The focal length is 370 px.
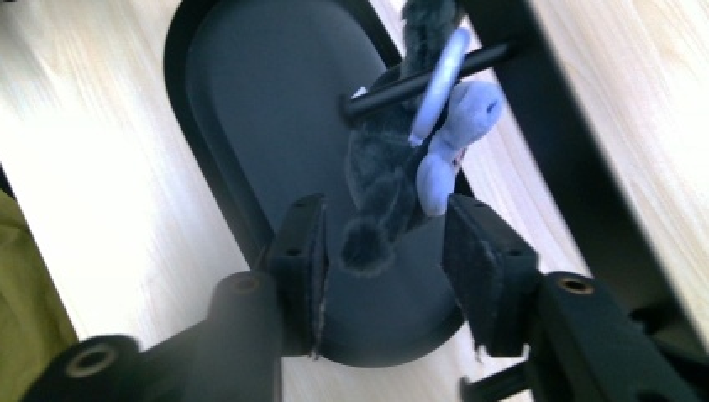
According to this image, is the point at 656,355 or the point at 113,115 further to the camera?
the point at 113,115

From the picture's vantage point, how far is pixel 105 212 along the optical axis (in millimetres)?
277

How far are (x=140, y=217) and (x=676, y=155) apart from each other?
400 mm

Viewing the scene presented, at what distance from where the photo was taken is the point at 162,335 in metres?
0.27

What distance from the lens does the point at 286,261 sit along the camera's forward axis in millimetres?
72

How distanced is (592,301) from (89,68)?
13.71 inches

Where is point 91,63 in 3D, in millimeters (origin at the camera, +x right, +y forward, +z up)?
(-203, 279, 106)

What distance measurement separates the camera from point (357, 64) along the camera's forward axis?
0.27 metres

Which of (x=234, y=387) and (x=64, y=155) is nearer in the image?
(x=234, y=387)

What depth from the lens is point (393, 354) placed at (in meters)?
0.25

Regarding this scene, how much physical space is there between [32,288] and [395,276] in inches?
12.53

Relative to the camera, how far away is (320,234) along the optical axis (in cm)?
9.0

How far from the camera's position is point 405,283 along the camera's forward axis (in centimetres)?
26.5

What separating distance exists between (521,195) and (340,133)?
140 mm

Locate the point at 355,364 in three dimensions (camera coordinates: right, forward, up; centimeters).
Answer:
(0.1, 24.1, -10.8)

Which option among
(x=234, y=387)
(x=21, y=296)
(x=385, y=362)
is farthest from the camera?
(x=21, y=296)

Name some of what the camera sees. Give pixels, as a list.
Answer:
- plush (388, 180)

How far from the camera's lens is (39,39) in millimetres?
281
